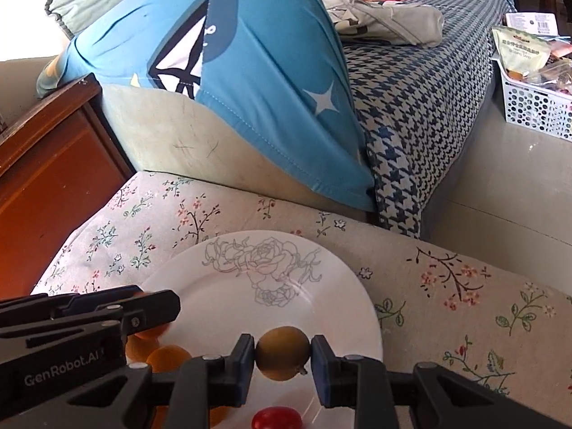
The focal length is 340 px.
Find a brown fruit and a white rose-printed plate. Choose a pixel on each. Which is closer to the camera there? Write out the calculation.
Brown fruit: pixel (283, 348), depth ≈ 13.5 cm
White rose-printed plate: pixel (253, 283), depth ≈ 24.1 cm
Comparison: 13.5 < 24.1
Closer: brown fruit
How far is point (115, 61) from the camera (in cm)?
26.4
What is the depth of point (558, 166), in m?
0.655
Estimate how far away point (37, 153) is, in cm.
30.8
